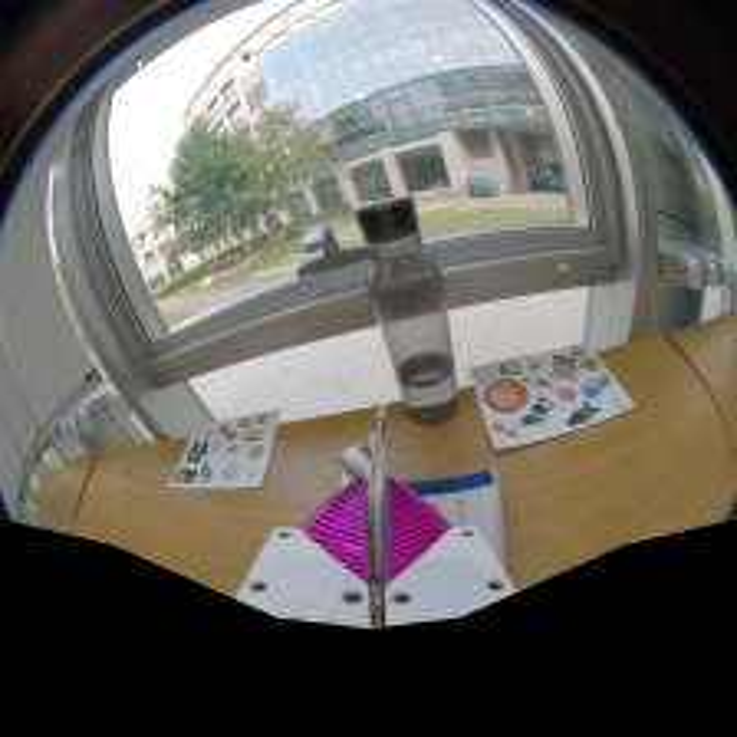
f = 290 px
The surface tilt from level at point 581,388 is 0°.
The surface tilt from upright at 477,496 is 85°.
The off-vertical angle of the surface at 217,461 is 89°.
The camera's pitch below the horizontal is 35°.
